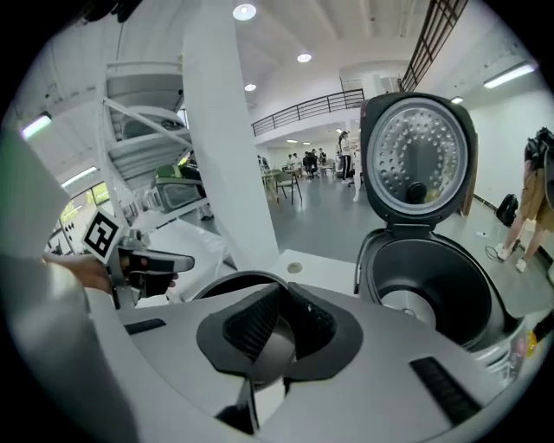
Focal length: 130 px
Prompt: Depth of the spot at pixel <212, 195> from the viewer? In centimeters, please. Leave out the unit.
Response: 63.0

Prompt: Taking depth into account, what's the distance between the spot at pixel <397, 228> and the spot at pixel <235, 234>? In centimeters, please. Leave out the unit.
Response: 66.0

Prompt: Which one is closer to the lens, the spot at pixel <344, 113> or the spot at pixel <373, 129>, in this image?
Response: spot at pixel <373, 129>

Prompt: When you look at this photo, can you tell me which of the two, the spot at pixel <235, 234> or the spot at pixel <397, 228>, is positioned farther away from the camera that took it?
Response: spot at pixel <235, 234>

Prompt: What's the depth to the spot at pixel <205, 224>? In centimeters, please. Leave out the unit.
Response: 255.0

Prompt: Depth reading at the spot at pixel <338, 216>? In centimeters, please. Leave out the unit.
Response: 198.1

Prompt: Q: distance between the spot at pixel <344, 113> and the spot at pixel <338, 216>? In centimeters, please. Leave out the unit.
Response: 472.4

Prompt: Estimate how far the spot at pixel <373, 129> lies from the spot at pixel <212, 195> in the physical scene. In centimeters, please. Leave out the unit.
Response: 70.0

